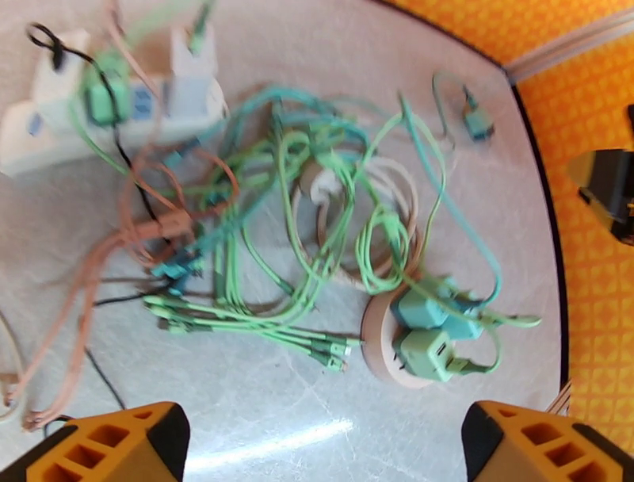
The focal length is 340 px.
Which one is closer to the fingertips here, the white socket strip @ <47, 135> or the white adapter @ <193, 87>? Answer: closer: the white adapter
Tell me how far into the scene the green plug @ <108, 95> sits, measured from the camera. Round it. Answer: Looks like 14 centimeters.
How much higher or lower than the tool line is the green plug @ <108, 95>, as seen by the wrist camera? Round it. Answer: 10 centimeters up relative to the gripper axis.
am i left of the green plug @ <108, 95> Answer: No.
